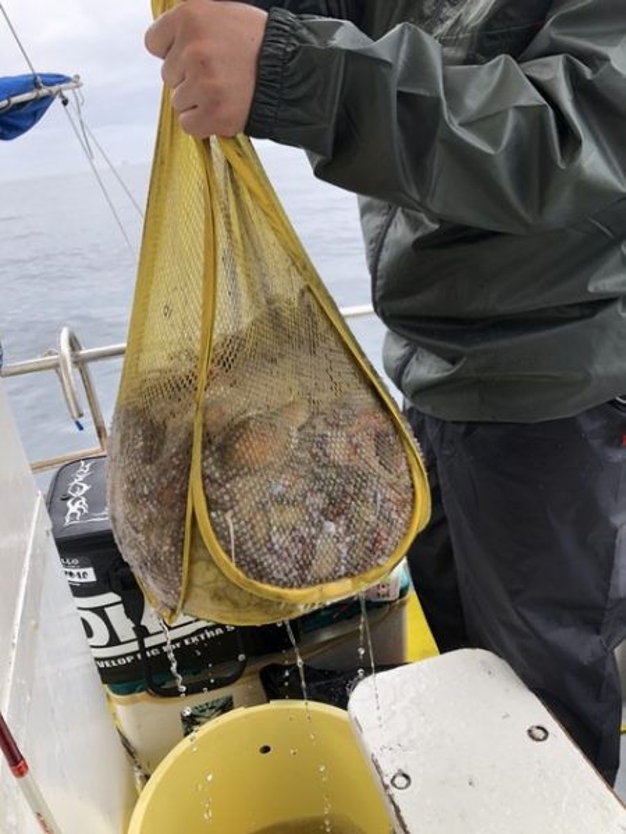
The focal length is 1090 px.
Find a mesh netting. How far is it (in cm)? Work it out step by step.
Pixel: (246, 410)
Opposite edges: (167, 106), (292, 615)
Size in the image = √((292 − 167)² + (615 − 106)²) = 524 px
Actual size ≈ 48.6 cm
Distance = focal length × actual size / size in the image = 1090 × 48.6 / 524 = 101.1 cm
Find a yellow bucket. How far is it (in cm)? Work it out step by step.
Pixel: (265, 776)
Opposite edges: (142, 792), (367, 767)
Size in the image = √((367 − 142)² + (792 − 767)²) = 226 px
Actual size ≈ 30.3 cm
Distance = focal length × actual size / size in the image = 1090 × 30.3 / 226 = 146.1 cm
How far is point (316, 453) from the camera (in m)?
1.011
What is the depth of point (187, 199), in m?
1.002
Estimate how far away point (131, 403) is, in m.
1.048
